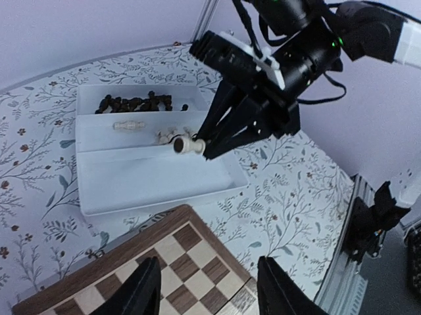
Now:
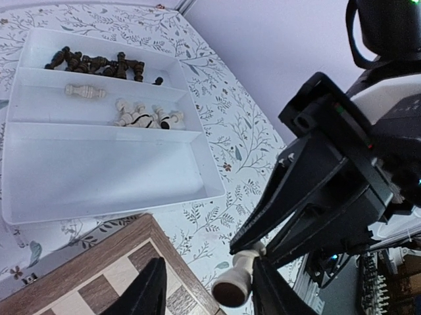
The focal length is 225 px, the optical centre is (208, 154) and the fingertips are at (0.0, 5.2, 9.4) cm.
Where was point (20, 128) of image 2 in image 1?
[85, 157]
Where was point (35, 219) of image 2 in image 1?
[103, 211]
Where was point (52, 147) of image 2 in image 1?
[111, 166]
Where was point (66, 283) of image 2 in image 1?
[126, 254]
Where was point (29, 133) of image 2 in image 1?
[92, 159]
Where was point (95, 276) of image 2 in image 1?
[148, 249]
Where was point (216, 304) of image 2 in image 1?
[247, 272]
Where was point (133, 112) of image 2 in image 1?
[168, 134]
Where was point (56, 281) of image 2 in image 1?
[119, 253]
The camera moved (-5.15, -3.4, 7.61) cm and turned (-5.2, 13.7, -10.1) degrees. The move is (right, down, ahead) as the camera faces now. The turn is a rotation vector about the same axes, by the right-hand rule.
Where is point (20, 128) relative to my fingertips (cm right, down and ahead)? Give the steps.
Same point in image 1: (85, 157)
Lens distortion: too large to triangulate
Depth ≈ 17.6 cm
Right of the camera ≈ -19.6 cm
Down from the camera ≈ -2.7 cm
Offset = (right, down, depth) − fingertips = (-19.6, -2.7, 17.6) − (0.0, 5.2, 9.4) = (-19.6, -7.9, 8.2) cm
Between the fingers? no
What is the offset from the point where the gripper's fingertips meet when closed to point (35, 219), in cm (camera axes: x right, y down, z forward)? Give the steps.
Same point in image 1: (103, 211)
Lens distortion: too large to triangulate
Depth ≈ 16.9 cm
Right of the camera ≈ -17.0 cm
Down from the camera ≈ 6.4 cm
Offset = (right, down, depth) − fingertips = (-17.0, 6.4, 16.9) − (0.0, 5.2, 9.4) = (-17.0, 1.2, 7.5) cm
Between the fingers? no
